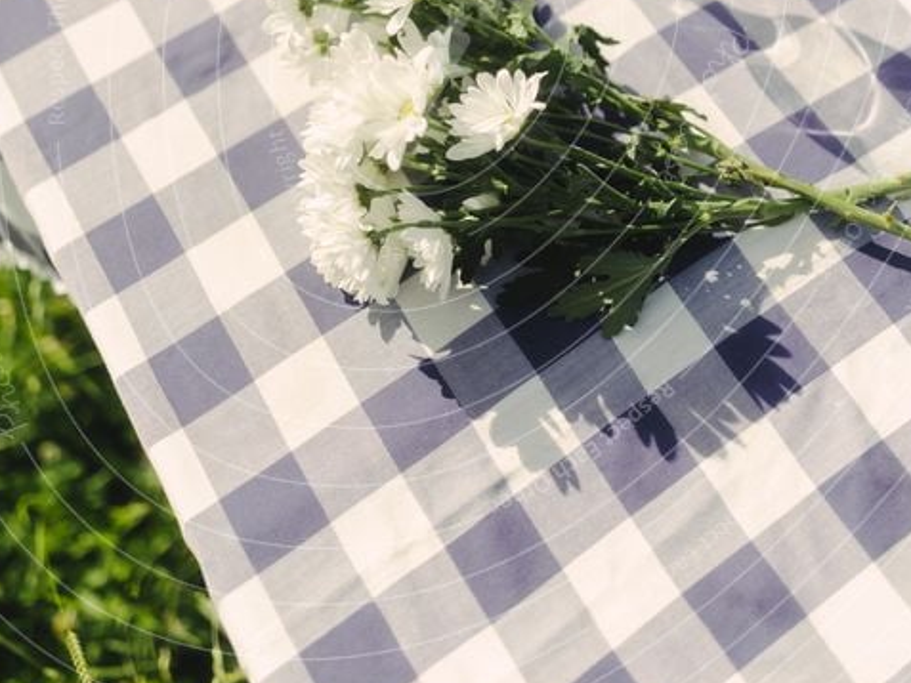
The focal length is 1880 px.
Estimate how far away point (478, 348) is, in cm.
98.1
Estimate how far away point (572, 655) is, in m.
0.918
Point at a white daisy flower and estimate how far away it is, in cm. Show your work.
Position in the image: (375, 102)
Edges: (321, 155), (442, 35)
Size in the image = sqrt((442 - 321)^2 + (155 - 35)^2) = 170 px
True size: about 8.0 cm
Depth = focal length * true size / size in the image = 1880 * 8.0 / 170 = 88.5 cm
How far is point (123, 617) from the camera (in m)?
1.390
